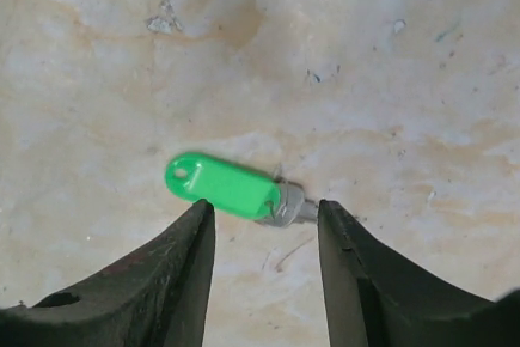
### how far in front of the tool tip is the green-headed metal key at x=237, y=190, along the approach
1.1 inches.

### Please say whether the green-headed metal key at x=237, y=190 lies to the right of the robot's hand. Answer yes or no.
No.

